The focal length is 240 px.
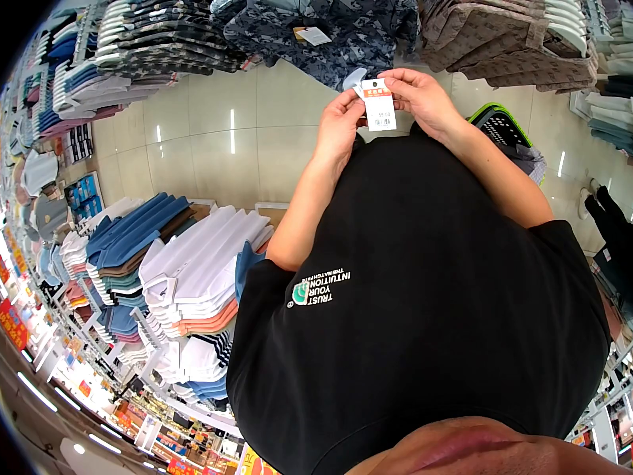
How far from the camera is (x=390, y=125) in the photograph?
0.35 metres

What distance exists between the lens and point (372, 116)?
35.1 centimetres

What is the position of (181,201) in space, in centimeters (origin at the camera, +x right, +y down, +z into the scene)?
(-88.6, -24.2, 140.8)

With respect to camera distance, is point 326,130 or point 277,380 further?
point 326,130

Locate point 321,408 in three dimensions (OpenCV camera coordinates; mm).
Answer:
(0, 131, 154)

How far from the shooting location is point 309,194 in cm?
38.5

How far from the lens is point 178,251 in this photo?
0.98 m

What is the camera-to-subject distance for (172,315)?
77.3 cm

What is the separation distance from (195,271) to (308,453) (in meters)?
0.88

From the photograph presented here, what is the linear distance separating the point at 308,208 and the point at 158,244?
98.2cm

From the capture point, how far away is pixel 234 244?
104.3 cm

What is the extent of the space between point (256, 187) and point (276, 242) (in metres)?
1.35

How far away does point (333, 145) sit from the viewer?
0.35m

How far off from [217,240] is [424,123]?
979 millimetres

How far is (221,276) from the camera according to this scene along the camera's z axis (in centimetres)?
86.4

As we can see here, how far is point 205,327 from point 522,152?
1665mm

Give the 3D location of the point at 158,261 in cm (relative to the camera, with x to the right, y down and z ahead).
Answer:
(-70.9, 9.7, 91.0)

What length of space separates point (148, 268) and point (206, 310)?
35.5cm

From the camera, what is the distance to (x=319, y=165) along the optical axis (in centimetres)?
36.1
